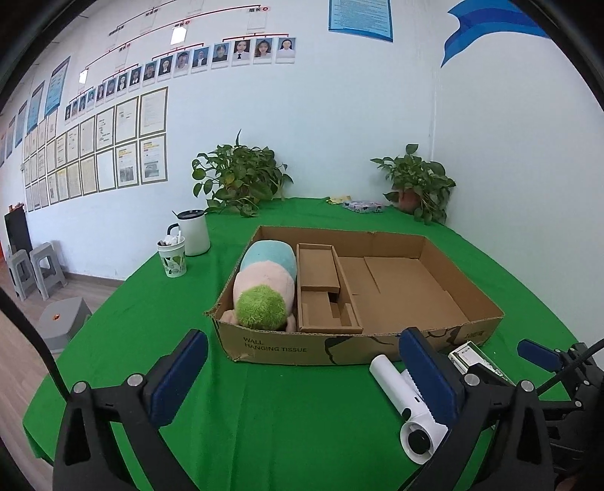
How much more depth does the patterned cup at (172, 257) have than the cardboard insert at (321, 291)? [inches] About 3.6 inches
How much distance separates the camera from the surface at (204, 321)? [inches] About 18.0 inches
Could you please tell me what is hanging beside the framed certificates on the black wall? The wall is actually white, and rows of small portrait photos hang above the certificates.
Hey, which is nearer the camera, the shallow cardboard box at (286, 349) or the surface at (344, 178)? The shallow cardboard box at (286, 349)
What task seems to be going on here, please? Possibly packing or unpacking a box
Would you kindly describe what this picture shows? Dark robot grippers reach over a covered table holding an open cardboard box with a soft toy inside, with potted plants behind it and framed documents on the wall.
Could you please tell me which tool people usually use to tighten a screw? A screwdriver
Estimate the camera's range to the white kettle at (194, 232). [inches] About 26.0 inches
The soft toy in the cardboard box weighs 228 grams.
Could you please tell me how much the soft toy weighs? 228 grams
